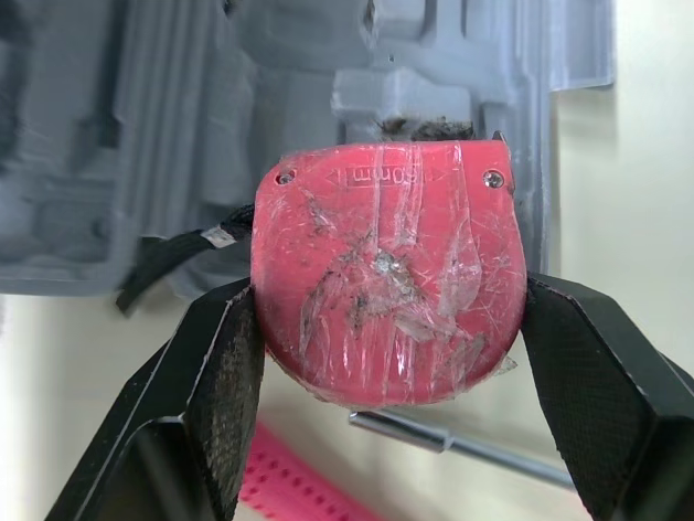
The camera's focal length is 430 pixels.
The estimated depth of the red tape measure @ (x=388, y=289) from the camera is 0.09 meters.
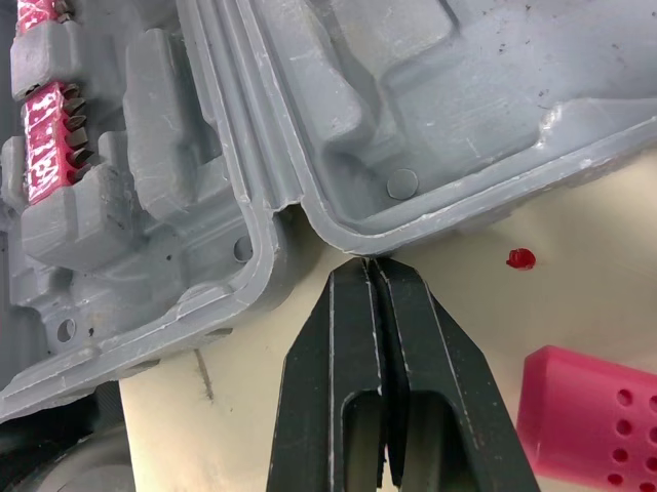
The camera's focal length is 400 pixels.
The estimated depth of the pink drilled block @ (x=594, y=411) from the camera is 0.07 meters.
